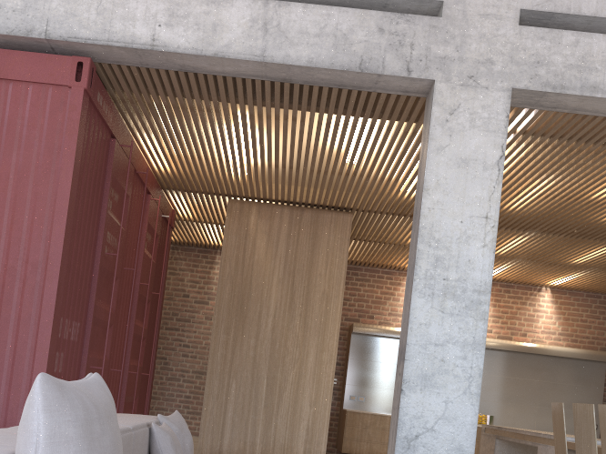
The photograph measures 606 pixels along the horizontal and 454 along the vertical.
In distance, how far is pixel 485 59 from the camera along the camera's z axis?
18.9 feet

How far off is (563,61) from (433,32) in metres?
0.91

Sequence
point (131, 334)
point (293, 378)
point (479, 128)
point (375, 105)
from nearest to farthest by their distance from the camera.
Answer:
point (479, 128), point (375, 105), point (131, 334), point (293, 378)

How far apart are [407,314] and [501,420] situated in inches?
311

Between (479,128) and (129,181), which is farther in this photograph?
(129,181)

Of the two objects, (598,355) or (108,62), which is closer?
(108,62)

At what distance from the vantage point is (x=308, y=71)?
5.82 metres

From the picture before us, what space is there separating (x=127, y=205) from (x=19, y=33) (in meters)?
2.15

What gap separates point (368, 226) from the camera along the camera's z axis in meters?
10.6

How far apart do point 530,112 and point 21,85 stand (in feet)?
12.1

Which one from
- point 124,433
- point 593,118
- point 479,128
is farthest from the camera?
point 593,118

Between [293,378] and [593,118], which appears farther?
[293,378]

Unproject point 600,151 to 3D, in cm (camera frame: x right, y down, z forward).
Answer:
(241, -59, 680)

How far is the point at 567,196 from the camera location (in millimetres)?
8252

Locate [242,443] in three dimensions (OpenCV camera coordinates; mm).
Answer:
(-691, 2485, 8948)

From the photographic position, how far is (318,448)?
896 cm

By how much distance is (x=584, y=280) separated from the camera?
12562 mm

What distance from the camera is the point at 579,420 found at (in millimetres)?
5905

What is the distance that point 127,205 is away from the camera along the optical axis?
7.51 meters

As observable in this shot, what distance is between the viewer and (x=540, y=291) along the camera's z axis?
44.2 ft

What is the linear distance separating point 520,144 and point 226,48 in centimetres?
262

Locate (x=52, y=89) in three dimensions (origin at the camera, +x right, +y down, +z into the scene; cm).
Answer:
(-178, -97, 577)

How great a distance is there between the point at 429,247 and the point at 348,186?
333 cm
